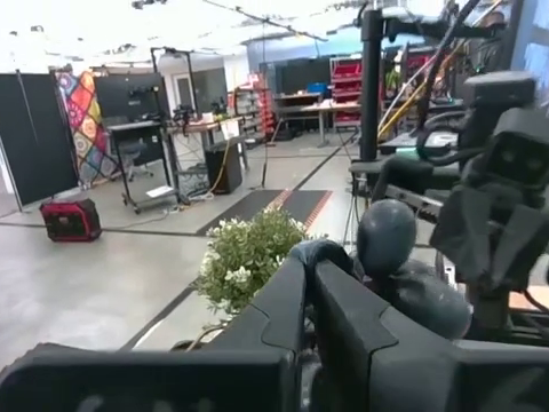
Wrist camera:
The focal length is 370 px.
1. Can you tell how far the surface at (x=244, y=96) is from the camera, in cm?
About 567.4 centimetres.
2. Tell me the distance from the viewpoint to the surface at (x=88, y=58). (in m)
About 5.094 metres.
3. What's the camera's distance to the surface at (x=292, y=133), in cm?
About 597.1 centimetres.
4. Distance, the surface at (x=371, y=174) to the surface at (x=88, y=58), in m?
About 5.329 metres.
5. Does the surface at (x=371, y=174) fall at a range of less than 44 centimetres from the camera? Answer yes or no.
No.
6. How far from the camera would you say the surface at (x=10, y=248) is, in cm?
About 342.5 centimetres.
